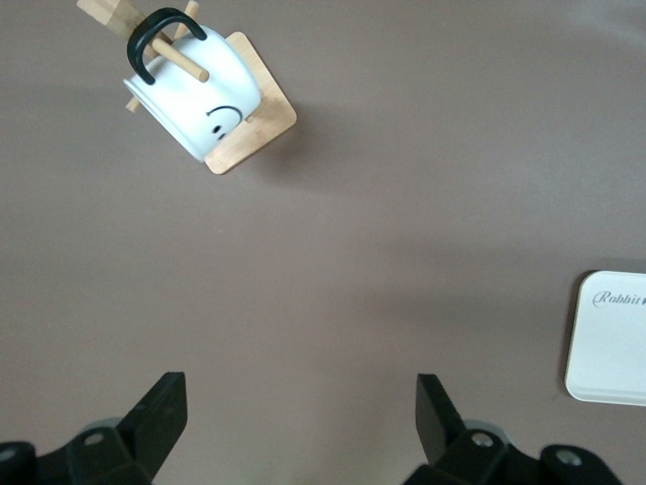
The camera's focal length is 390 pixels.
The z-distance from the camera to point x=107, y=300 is 66.0 centimeters.
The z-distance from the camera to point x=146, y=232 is 64.3 centimeters.
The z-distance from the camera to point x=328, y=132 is 61.1 centimeters.
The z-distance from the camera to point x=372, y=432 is 67.4 centimeters.
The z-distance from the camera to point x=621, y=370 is 63.8 centimeters.
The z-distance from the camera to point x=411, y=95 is 59.9 centimeters.
